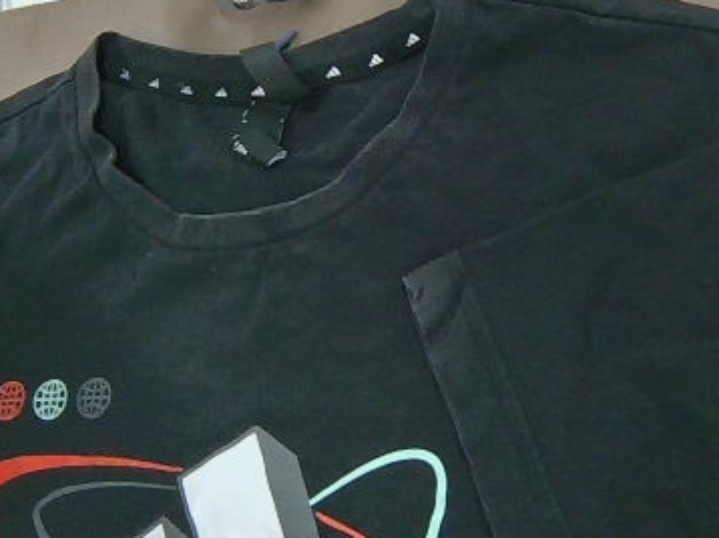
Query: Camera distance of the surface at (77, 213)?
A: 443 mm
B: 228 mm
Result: A
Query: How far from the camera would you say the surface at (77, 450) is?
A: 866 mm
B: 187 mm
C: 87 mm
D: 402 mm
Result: D
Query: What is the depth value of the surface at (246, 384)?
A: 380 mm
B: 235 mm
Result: A
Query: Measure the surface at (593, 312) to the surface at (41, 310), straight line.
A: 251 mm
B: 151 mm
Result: A
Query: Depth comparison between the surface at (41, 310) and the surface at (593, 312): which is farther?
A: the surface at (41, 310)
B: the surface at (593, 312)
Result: A
